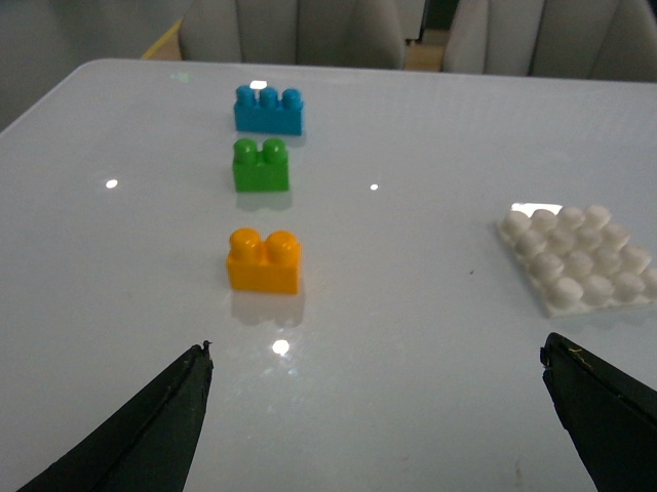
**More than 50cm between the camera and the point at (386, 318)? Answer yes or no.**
no

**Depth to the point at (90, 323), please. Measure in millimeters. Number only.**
356

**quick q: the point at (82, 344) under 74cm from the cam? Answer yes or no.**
yes

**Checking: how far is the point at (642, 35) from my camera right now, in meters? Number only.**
0.836

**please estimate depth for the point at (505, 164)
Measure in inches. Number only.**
22.4

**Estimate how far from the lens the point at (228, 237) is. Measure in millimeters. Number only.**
439

